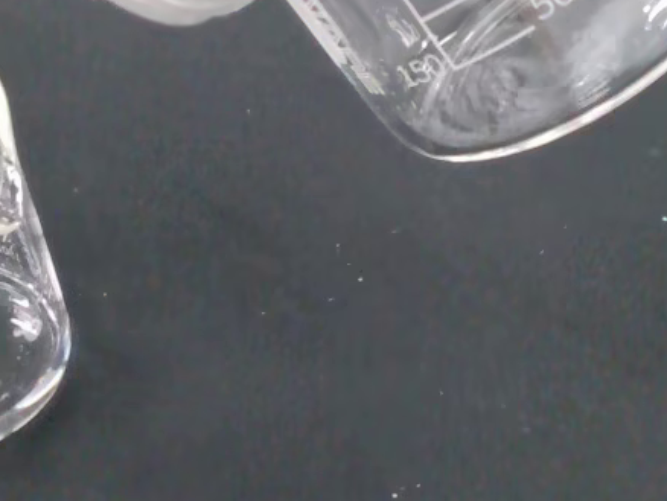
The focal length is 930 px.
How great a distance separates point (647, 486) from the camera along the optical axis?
272mm

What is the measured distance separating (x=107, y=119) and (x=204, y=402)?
12.8cm

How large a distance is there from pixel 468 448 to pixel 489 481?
0.44 inches

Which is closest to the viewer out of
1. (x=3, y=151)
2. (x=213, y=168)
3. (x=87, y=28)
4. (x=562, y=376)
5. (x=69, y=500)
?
(x=3, y=151)

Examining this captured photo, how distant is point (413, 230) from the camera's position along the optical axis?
1.066ft

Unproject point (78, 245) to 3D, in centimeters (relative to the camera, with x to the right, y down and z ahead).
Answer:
(-8.5, -0.2, 31.1)

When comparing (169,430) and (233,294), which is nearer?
(169,430)

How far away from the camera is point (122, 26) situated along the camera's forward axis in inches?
15.09

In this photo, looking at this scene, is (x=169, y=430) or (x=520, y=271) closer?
(x=169, y=430)

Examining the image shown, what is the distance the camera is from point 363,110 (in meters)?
0.362

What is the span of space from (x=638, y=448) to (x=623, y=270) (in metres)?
0.067

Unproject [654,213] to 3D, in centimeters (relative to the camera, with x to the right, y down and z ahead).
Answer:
(11.5, -1.3, 33.8)

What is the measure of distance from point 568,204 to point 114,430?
176 millimetres

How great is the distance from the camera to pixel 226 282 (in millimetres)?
306

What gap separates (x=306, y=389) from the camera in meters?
0.283

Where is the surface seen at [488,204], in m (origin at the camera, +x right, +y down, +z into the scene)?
(0.056, -0.017, 0.335)

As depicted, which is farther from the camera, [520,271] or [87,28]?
[87,28]

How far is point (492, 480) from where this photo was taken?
0.883 ft

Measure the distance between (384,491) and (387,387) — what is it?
0.108 ft

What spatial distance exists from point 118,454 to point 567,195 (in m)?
0.182

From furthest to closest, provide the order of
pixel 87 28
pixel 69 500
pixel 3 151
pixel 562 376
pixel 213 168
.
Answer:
1. pixel 87 28
2. pixel 213 168
3. pixel 562 376
4. pixel 69 500
5. pixel 3 151

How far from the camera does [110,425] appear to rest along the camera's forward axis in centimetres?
27.1

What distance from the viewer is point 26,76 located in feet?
1.182
